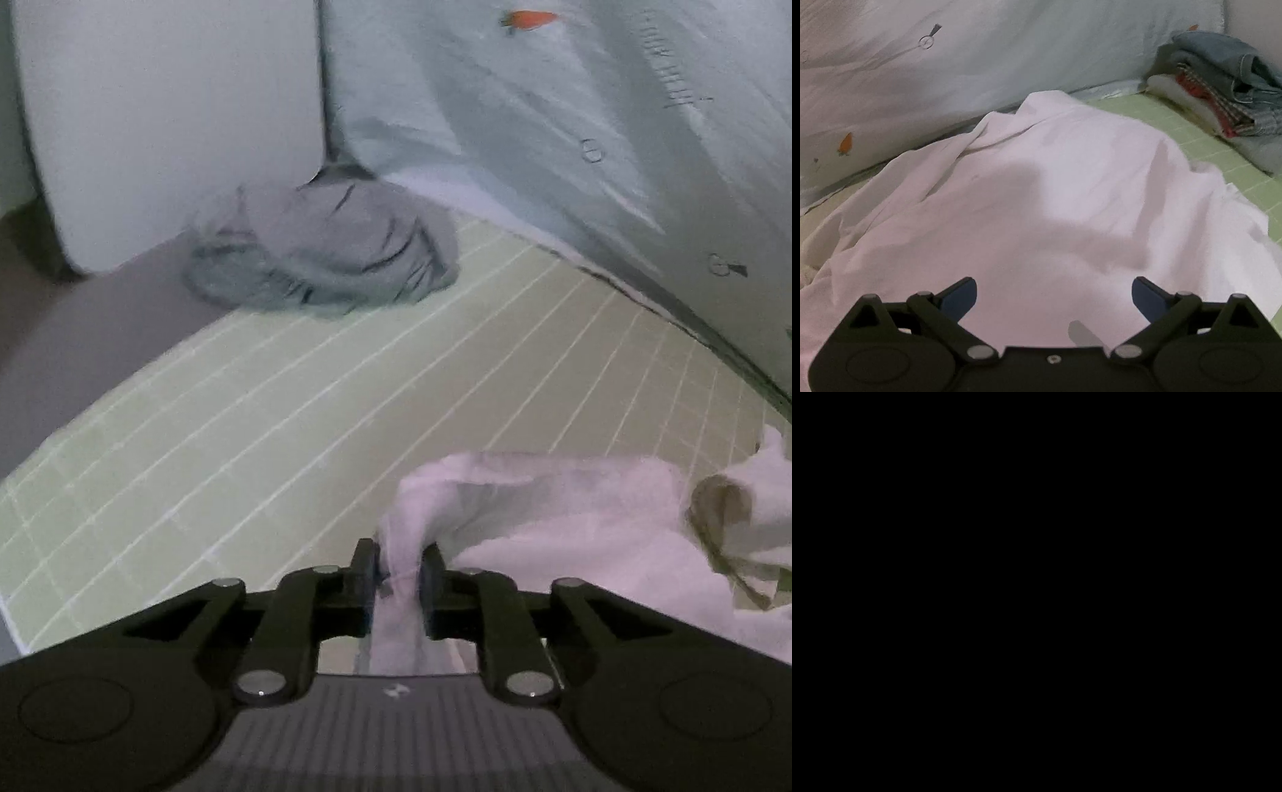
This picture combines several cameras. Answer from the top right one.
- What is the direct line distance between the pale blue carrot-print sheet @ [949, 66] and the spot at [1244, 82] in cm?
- Around 48.1 cm.
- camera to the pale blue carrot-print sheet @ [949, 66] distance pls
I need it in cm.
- Around 38.7 cm.
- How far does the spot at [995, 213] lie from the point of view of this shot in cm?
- Around 30.9 cm.
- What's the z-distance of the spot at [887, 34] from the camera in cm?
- Around 31.1 cm.
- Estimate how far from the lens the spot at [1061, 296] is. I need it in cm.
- Around 21.4 cm.
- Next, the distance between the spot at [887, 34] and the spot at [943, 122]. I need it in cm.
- Around 22.1 cm.
